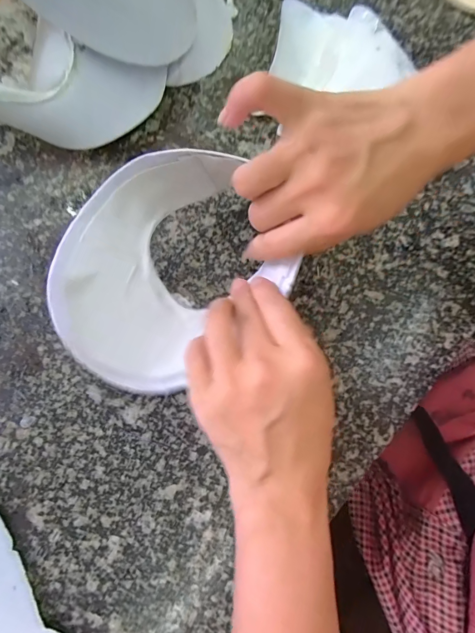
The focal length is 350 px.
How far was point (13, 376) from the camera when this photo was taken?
24.6 cm

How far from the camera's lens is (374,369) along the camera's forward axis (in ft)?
0.813

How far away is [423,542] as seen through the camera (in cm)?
29.8

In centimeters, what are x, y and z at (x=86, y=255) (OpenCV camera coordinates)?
(-9.2, -3.7, 21.5)

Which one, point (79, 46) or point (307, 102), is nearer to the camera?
point (307, 102)

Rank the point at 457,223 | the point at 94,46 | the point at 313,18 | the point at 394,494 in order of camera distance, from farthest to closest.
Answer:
the point at 394,494 > the point at 313,18 > the point at 457,223 > the point at 94,46

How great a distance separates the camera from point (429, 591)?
0.290 metres

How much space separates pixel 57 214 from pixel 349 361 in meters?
0.242

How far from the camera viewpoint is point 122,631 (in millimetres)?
217

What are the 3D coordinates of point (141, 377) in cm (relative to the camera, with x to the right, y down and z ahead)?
(-5.9, 3.7, 21.7)

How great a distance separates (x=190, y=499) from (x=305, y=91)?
0.243 metres

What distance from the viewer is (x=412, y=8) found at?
0.304 meters

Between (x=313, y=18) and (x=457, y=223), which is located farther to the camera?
(x=313, y=18)

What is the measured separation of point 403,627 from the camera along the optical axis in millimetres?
289

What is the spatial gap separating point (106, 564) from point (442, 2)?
50.6 centimetres

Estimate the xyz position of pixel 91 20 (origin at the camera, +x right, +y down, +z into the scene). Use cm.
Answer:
(-9.6, -19.5, 23.3)

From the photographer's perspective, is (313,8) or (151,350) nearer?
(151,350)

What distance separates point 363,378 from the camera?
246 mm

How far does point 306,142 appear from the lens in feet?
0.541

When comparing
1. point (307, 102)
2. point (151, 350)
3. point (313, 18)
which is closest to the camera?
point (307, 102)

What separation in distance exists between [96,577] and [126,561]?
2.0 cm

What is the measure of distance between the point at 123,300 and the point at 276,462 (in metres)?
0.132

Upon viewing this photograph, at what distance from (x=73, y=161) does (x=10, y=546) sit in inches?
10.73
